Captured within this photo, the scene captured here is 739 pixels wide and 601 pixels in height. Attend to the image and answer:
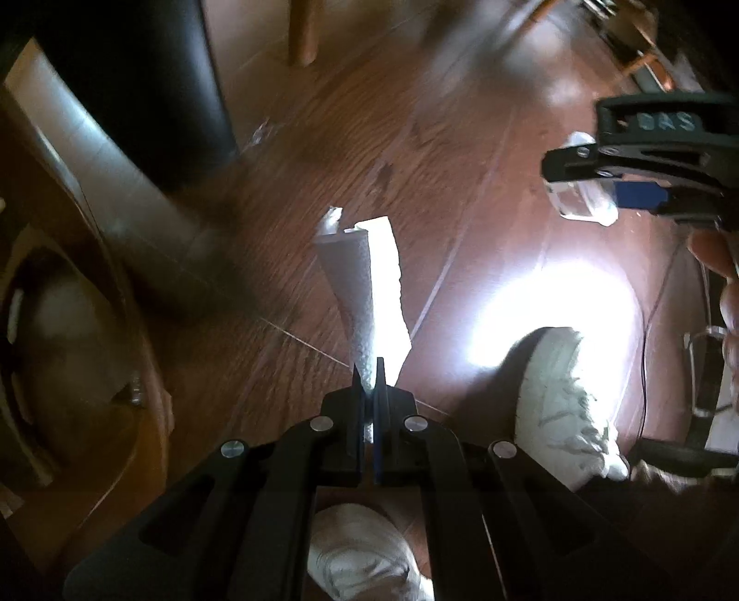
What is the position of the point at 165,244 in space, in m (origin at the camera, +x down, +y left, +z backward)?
(-0.046, 0.185, -0.207)

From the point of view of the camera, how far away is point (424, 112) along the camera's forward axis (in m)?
0.281

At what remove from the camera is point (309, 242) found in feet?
0.798

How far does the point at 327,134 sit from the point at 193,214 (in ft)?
0.499

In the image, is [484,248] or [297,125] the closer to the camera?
[297,125]

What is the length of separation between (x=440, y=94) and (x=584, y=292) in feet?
1.072

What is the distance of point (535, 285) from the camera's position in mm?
292

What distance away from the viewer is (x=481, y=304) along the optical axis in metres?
0.274

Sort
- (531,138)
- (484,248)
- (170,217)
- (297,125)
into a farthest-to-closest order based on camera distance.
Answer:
(531,138) → (484,248) → (297,125) → (170,217)

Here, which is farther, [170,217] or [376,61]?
[376,61]

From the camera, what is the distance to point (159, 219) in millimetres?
205

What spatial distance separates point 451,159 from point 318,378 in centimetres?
26.5

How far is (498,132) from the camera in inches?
12.06

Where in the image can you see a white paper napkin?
[369,286]

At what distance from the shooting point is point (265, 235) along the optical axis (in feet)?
0.765

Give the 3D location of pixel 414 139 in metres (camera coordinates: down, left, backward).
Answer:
(-0.169, -0.049, -0.275)

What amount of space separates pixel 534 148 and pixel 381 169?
0.248 meters

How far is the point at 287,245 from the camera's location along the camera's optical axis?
0.238 meters

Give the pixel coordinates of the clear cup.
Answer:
(577,208)
